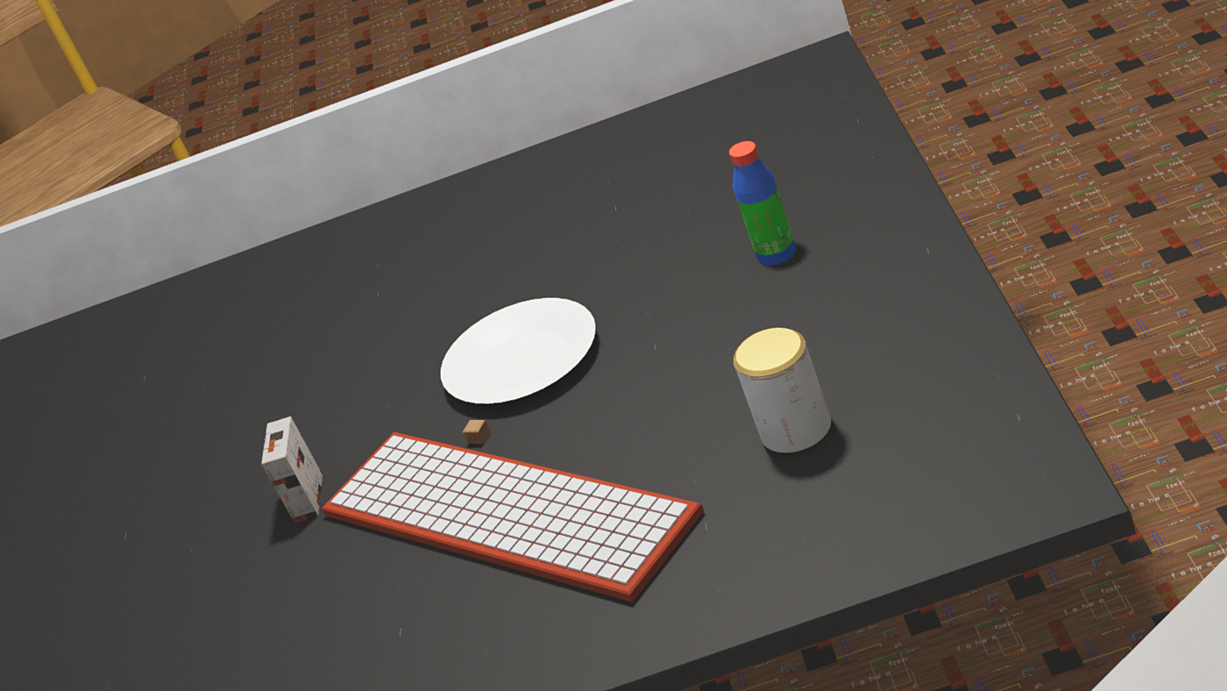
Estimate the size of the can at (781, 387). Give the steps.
Real size ≈ 12.6 cm
Endpoints: (761, 331), (804, 449)
Size in pixels = sqrt((804 - 761)^2 + (449 - 331)^2) = 126 px
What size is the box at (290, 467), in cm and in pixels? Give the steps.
Real size ≈ 11.5 cm
Endpoints: (267, 424), (317, 515)
Size in pixels = sqrt((317 - 267)^2 + (515 - 424)^2) = 104 px
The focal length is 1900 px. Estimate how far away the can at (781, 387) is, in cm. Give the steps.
Distance = focal length * real size / size in pixels = 1900 * 12.6 / 126 = 190.0 cm
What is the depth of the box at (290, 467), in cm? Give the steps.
Distance = focal length * real size / size in pixels = 1900 * 11.5 / 104 = 210.1 cm
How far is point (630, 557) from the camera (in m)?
1.852
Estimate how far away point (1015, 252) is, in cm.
340.2
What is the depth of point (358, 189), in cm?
269.2
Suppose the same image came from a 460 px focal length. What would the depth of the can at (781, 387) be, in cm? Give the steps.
Distance = focal length * real size / size in pixels = 460 * 12.6 / 126 = 46.0 cm
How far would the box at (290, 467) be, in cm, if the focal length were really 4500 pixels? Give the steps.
Distance = focal length * real size / size in pixels = 4500 * 11.5 / 104 = 497.6 cm
